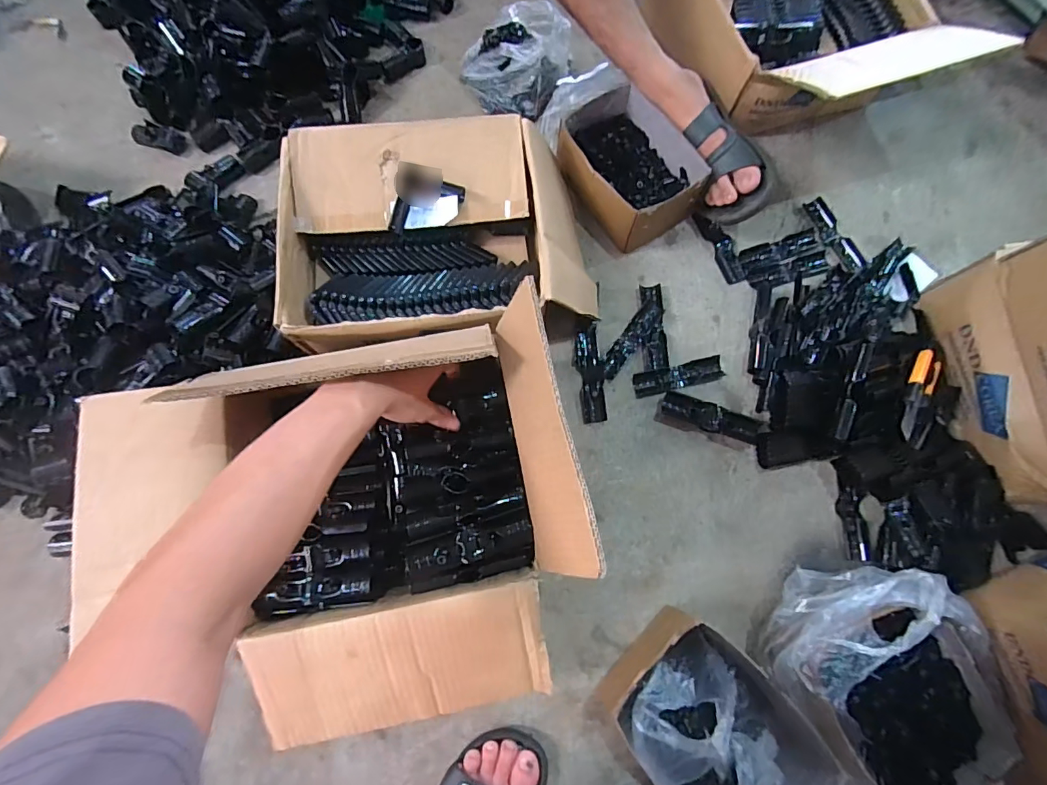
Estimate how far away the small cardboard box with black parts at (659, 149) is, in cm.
71.8
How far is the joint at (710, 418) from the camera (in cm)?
64.9
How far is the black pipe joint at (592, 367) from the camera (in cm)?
67.0
